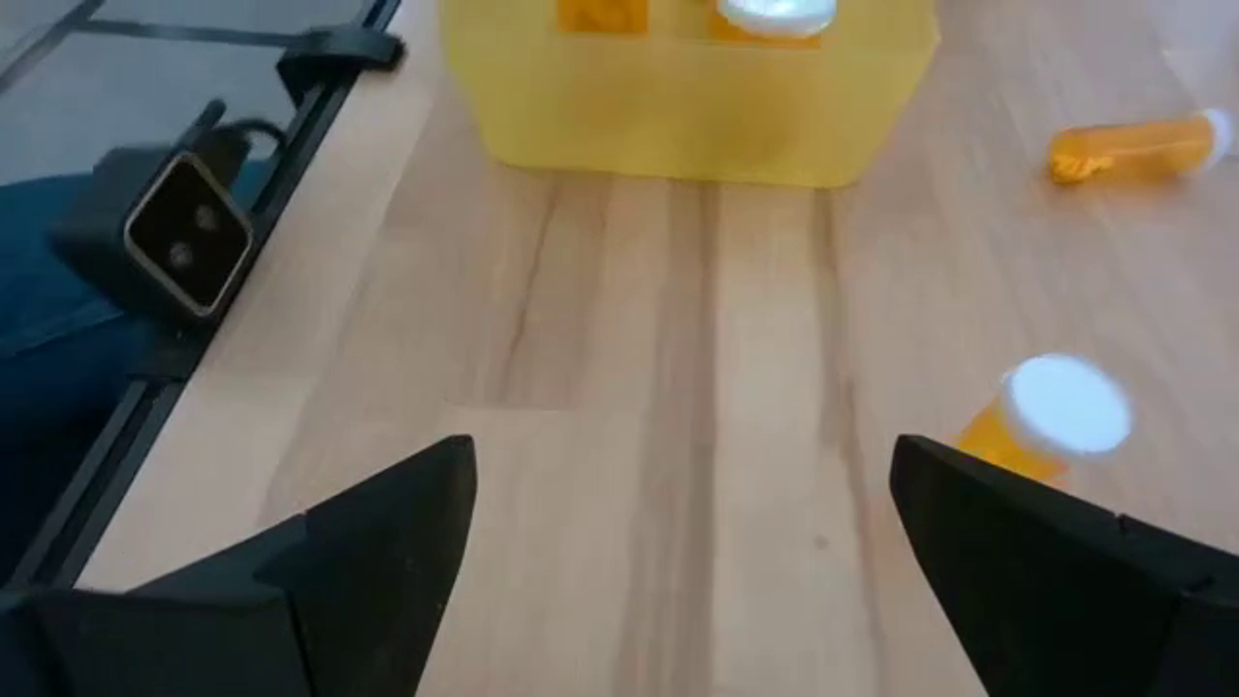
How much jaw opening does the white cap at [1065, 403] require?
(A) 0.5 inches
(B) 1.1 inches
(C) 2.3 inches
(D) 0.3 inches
B
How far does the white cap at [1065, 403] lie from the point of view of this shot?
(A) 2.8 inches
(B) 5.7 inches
B
